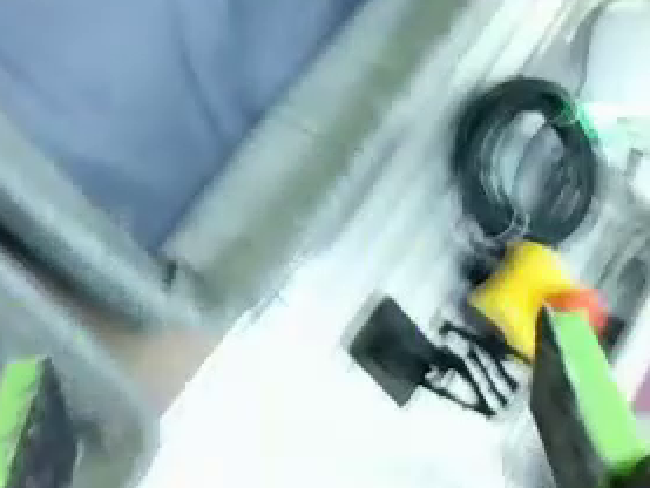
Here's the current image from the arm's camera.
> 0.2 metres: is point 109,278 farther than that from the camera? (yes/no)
yes
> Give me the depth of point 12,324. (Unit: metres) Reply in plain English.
Measured from the camera, point 12,324 is 0.332 metres away.
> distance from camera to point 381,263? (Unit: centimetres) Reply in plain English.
From where the picture was taken, point 381,263 is about 67.3 centimetres away.
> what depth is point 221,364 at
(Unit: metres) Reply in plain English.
Point 221,364 is at a depth of 0.596 metres.
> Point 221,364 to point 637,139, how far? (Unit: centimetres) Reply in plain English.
Taking depth into account, point 221,364 and point 637,139 are 44.3 centimetres apart.
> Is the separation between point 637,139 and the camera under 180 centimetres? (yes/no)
yes
